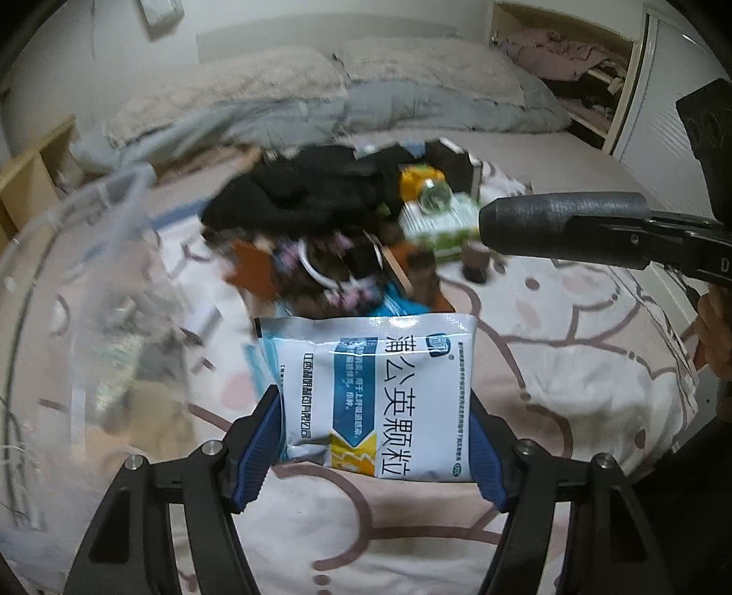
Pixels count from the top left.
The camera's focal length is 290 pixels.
**Tell me the distance between the camera and the spot at pixel <463, 526>. [cm] A rough figure will do. Just the number.**
18

**Estimate depth: the white-and-blue sachet. [cm] A rough figure will do. Just the number.**
10

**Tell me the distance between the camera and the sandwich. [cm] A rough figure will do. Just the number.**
not visible

**What's the distance to the spot at pixel <456, 369> from the camera position? [cm] A rough figure will do. Just the number.**
10

